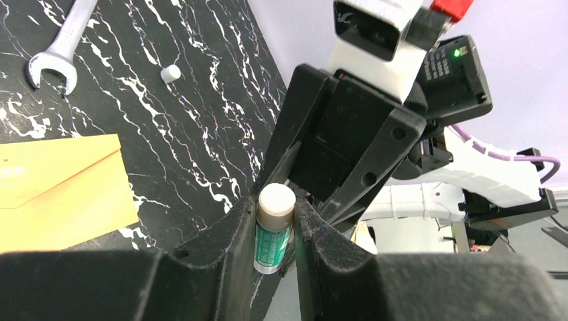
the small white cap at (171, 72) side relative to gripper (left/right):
left
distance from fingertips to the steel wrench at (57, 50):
31.1 centimetres
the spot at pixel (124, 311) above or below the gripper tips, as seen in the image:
below
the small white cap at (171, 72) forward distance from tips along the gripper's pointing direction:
28.3 centimetres
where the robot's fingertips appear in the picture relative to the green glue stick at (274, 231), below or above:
above
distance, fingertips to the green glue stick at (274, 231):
2.0 centimetres
